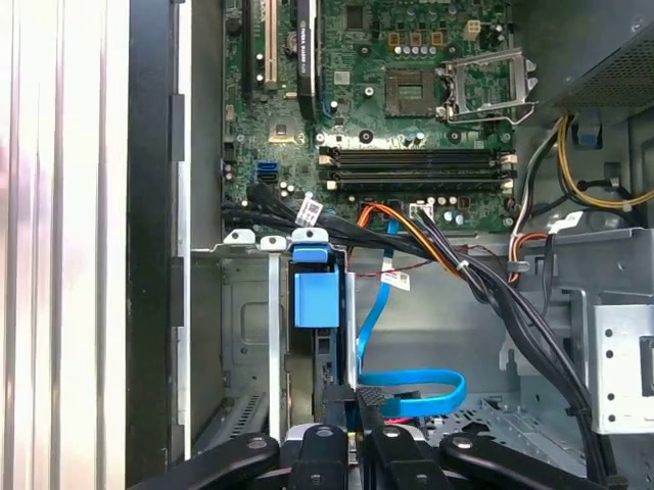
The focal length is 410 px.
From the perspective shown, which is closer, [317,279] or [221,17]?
[317,279]

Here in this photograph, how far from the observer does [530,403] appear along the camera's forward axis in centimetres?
32.2

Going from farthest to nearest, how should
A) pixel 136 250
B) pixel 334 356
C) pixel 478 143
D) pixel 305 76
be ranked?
pixel 478 143 > pixel 305 76 > pixel 334 356 > pixel 136 250

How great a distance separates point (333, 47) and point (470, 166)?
15.5 centimetres

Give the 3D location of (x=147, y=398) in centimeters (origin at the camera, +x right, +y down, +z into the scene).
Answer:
(-7.8, 6.5, 17.6)

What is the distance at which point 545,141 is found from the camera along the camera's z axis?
333mm

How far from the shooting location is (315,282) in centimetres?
19.5

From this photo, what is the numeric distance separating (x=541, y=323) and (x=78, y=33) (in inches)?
17.66

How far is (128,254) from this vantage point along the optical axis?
179 mm

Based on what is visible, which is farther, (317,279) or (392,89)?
(392,89)

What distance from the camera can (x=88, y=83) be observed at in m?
0.361

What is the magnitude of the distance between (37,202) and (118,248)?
0.084 metres

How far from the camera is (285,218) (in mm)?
281

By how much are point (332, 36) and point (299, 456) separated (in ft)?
1.120

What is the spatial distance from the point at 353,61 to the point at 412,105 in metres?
0.063

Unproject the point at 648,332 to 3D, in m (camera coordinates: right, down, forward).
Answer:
(0.154, 0.039, 0.191)

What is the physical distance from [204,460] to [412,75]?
33.2 cm

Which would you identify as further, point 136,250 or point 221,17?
point 221,17

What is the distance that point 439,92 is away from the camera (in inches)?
13.46

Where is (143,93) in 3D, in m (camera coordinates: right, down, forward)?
(-0.083, -0.072, 0.182)

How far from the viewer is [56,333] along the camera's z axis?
0.349 metres

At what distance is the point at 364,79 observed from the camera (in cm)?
34.3

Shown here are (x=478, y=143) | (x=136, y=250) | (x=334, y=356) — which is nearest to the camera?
(x=136, y=250)
